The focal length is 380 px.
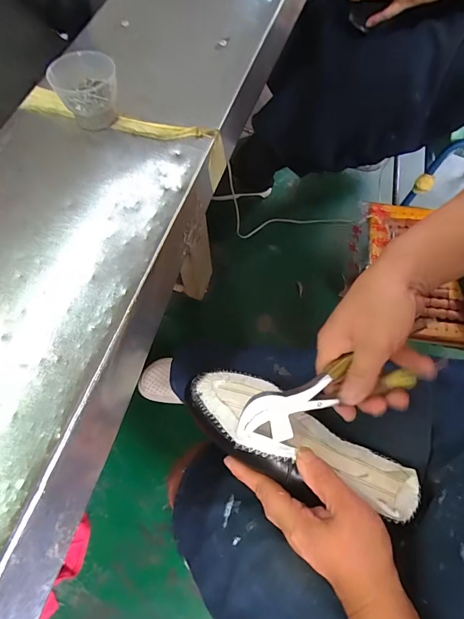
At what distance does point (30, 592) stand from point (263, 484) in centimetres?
18.8

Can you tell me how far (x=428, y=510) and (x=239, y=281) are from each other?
0.794 metres

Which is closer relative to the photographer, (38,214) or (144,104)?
(38,214)

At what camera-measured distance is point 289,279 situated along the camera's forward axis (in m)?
1.088

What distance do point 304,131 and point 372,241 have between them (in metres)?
0.513

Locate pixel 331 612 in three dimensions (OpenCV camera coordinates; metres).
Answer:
(0.087, 0.266, 0.330)

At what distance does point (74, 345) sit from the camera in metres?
0.308

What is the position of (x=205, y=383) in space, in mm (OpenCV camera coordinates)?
(-27, 76, 388)

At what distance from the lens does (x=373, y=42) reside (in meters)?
0.734

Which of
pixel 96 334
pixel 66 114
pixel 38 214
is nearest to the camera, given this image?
pixel 96 334

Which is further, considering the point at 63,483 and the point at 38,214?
the point at 38,214

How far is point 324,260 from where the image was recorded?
1.109 metres

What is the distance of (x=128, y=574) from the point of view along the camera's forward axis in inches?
31.86

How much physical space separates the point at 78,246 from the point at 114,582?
792 mm

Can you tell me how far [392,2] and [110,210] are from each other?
2.124 feet

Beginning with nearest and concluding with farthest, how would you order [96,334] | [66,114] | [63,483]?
[63,483] < [96,334] < [66,114]

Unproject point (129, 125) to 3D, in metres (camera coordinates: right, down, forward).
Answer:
(-0.109, -0.196, 0.399)

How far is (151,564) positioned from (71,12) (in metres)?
1.015

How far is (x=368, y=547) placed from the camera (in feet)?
0.939

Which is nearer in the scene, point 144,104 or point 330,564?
point 330,564

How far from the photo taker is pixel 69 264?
337 mm

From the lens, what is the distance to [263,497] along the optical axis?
0.336 m

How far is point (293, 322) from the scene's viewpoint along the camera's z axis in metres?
1.046
